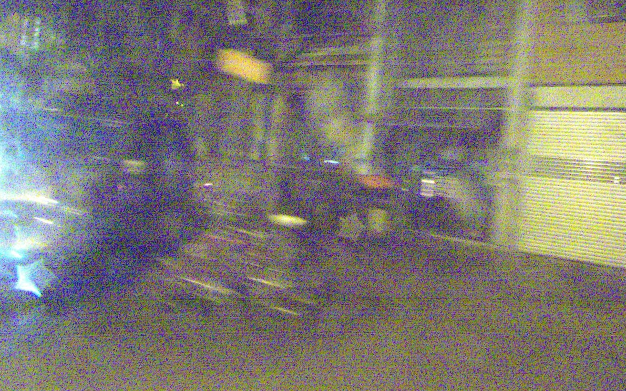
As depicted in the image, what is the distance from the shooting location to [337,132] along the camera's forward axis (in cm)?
1935

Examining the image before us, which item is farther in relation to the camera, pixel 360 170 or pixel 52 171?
pixel 360 170

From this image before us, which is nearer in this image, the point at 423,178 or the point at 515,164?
the point at 515,164

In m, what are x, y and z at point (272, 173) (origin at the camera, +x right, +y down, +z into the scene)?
(-1.22, -0.65, 14.57)

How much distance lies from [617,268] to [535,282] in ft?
10.6

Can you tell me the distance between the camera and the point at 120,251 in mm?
5406

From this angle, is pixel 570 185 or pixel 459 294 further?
pixel 570 185

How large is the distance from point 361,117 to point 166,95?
798 cm

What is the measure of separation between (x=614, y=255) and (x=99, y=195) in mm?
9747

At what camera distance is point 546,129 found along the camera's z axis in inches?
408

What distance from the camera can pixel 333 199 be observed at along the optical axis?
29.6ft

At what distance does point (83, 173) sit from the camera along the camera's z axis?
189 inches

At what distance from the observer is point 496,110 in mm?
11074

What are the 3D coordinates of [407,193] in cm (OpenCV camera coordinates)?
(287, -7, 1405)

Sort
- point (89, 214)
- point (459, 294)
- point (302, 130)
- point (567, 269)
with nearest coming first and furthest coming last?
point (89, 214)
point (459, 294)
point (567, 269)
point (302, 130)

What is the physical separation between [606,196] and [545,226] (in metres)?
1.37

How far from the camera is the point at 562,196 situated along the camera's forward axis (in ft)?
33.1

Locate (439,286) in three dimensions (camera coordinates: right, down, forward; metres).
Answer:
(1.86, 1.29, 6.80)

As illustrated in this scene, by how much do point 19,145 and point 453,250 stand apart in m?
7.66

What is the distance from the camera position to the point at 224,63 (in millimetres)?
6408

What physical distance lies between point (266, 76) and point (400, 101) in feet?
21.1

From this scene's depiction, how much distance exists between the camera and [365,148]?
1276cm

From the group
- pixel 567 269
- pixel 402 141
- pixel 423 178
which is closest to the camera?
pixel 567 269
